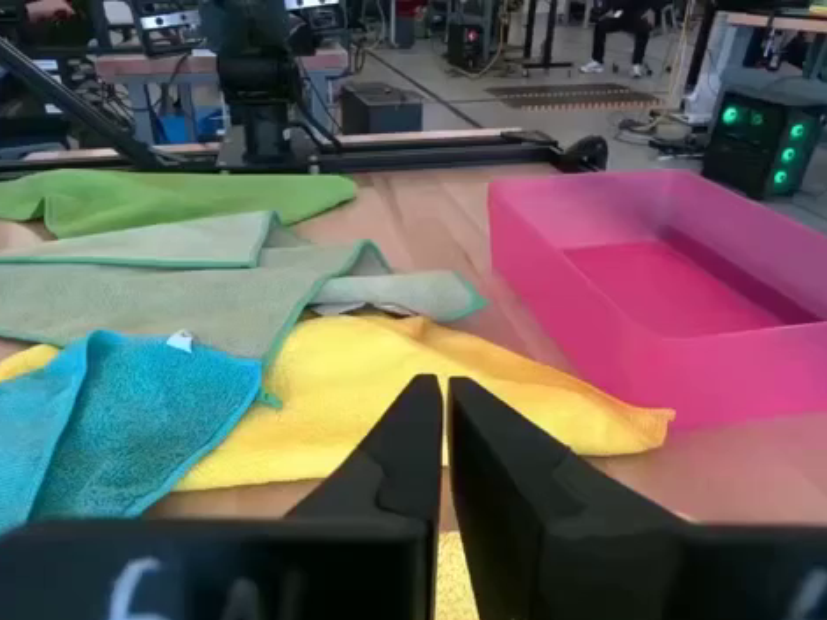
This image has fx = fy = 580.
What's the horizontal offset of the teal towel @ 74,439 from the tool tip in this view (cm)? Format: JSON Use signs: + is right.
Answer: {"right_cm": -16.4}
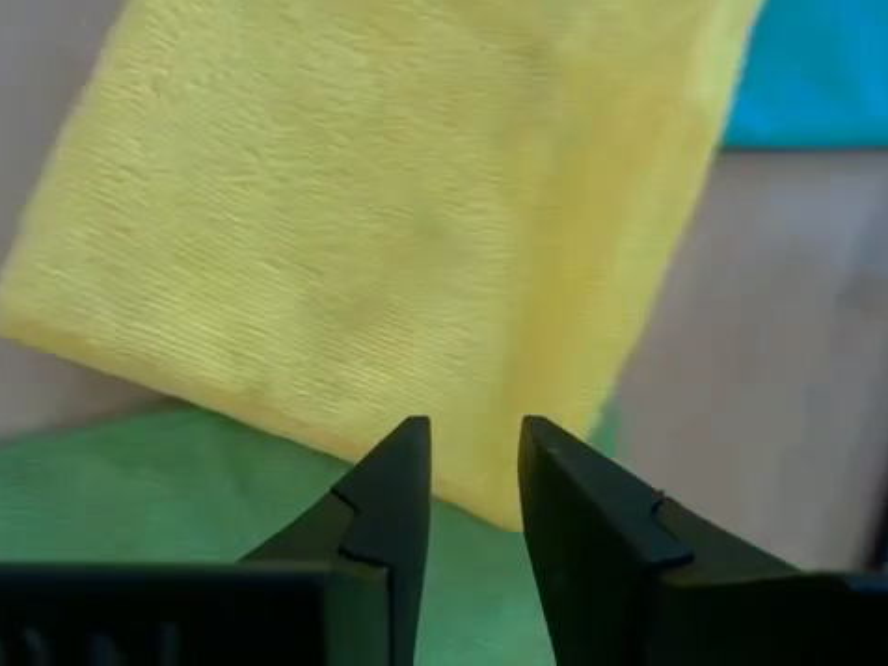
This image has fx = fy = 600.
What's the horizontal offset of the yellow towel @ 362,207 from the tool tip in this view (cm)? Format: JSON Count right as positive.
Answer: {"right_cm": -2.8}
